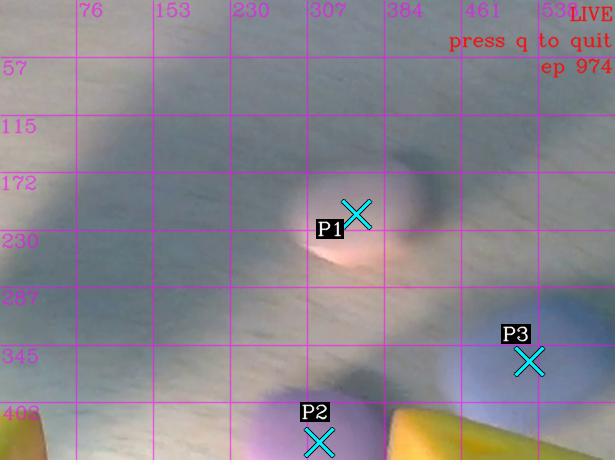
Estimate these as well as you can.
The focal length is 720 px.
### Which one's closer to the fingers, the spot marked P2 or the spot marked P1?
The spot marked P2

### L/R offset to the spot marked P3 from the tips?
111 mm to the right

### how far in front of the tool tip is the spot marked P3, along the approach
129 mm

